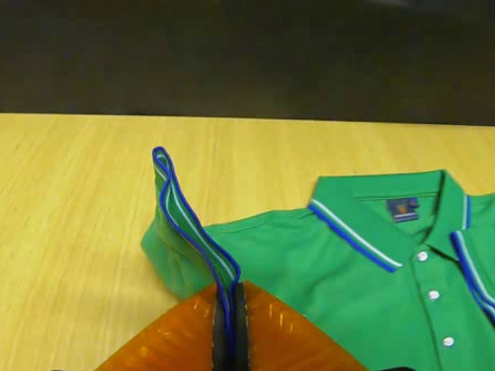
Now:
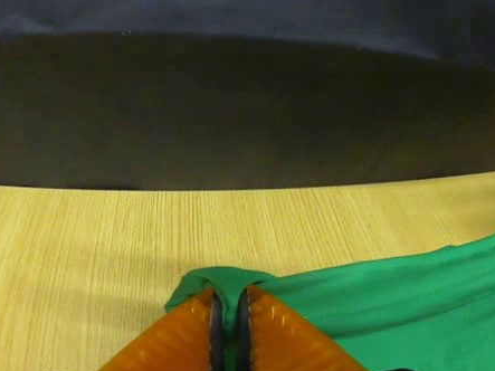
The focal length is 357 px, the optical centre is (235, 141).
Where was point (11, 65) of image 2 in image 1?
[98, 10]
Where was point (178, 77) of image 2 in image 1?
[219, 19]
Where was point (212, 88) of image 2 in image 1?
[244, 27]
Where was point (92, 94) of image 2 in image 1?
[157, 31]
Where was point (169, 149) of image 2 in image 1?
[211, 77]
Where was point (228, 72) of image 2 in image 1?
[255, 15]
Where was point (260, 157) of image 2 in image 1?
[282, 87]
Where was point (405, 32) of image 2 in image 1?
out of view
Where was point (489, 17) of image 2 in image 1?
out of view
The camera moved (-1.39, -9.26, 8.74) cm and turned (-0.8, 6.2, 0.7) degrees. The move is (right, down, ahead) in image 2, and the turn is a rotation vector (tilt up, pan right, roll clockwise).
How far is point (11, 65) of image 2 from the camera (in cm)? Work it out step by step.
Same point in image 1: (98, 10)
Lens distortion: too large to triangulate
Estimated depth ≈ 21.9 cm
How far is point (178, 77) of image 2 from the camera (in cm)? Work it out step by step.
Same point in image 1: (219, 19)
Lens distortion: too large to triangulate
Estimated depth ≈ 24.7 cm
